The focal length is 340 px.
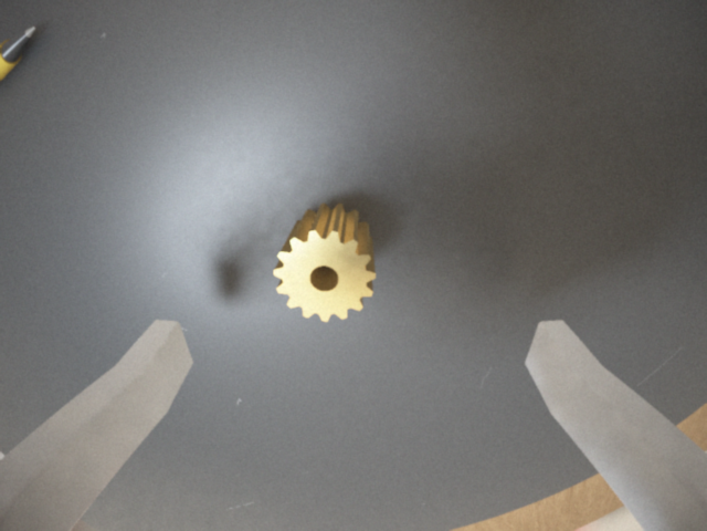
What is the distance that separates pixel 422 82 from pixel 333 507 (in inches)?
8.85

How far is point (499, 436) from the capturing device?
14.3 centimetres

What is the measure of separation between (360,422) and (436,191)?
0.10 m

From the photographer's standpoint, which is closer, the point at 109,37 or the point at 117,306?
the point at 109,37

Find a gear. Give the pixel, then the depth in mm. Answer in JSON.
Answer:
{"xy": [331, 253], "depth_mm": 77}

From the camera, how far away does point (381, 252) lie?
10.2 cm

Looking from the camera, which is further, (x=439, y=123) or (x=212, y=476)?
(x=212, y=476)

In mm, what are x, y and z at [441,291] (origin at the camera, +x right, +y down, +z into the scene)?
(28, 8, 107)

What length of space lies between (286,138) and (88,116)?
7.2 centimetres

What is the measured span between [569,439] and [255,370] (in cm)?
17.3

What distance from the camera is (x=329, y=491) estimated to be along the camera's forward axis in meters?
0.17

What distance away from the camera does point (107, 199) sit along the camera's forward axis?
9.5cm

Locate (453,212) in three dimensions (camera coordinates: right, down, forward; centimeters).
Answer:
(2.9, -1.5, 9.6)

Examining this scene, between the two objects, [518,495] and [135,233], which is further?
[518,495]

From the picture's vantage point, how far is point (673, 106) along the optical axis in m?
0.07

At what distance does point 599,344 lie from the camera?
11.8 centimetres

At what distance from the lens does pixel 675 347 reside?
0.400ft

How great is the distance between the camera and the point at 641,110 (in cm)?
7.7
